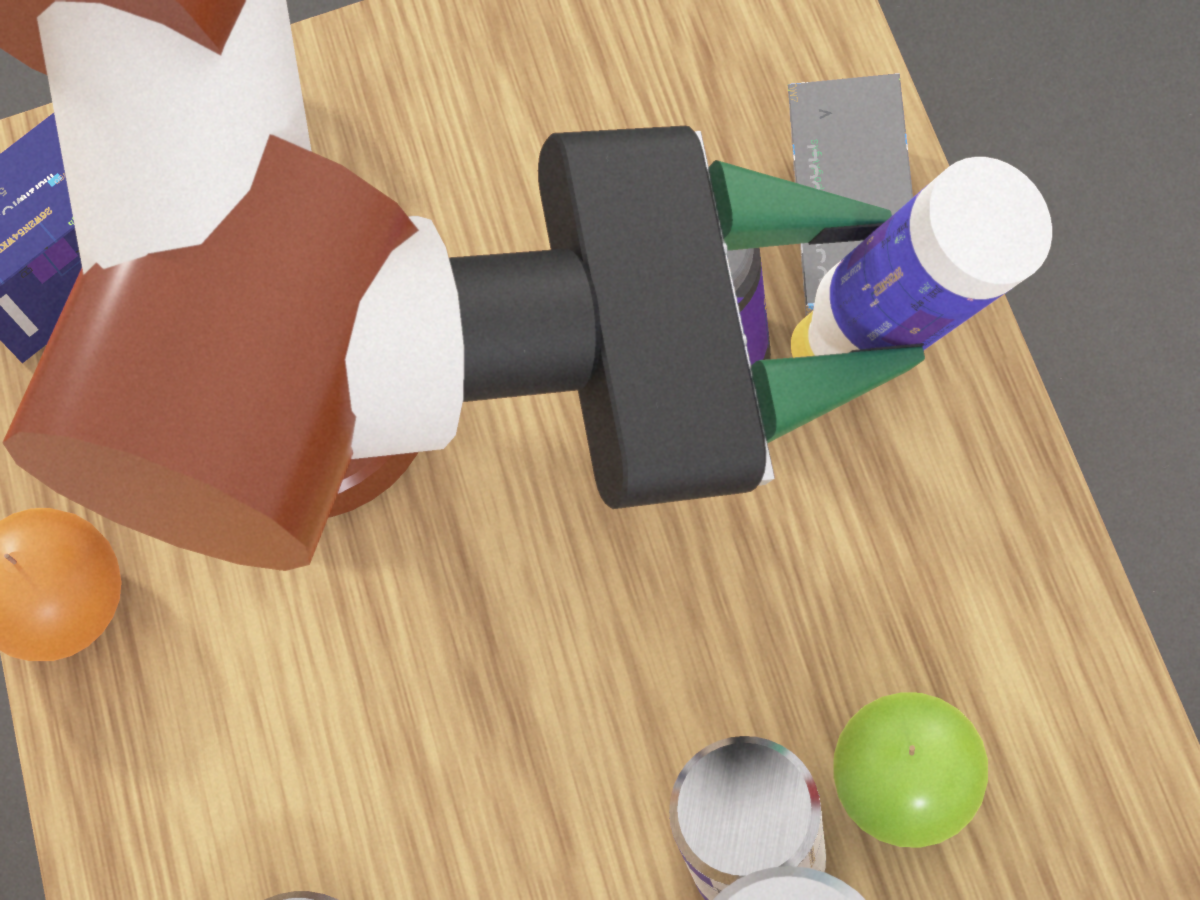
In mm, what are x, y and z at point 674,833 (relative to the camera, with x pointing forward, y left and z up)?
(866, -32, -167)

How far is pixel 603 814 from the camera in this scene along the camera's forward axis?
0.993 metres

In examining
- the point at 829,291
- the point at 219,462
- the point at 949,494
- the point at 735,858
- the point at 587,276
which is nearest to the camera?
the point at 219,462

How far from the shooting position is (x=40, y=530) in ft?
3.324

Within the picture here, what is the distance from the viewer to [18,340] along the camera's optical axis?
1.112 m

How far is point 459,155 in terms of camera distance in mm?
1145

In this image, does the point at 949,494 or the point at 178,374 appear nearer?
the point at 178,374

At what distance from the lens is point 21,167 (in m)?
1.093

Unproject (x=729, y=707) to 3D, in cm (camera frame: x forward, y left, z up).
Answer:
(100.6, -6.5, -13.0)

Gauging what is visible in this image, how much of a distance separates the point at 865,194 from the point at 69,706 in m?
0.494

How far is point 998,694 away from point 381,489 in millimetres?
339

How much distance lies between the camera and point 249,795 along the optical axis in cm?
102.0

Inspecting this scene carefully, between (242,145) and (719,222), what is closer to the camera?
(242,145)

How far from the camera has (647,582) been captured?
1.036 metres

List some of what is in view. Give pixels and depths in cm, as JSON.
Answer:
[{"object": "bottle", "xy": [932, 262], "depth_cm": 66.8}]

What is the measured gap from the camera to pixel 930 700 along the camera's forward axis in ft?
3.080

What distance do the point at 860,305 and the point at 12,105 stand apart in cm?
148.5

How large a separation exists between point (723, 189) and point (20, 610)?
18.78 inches
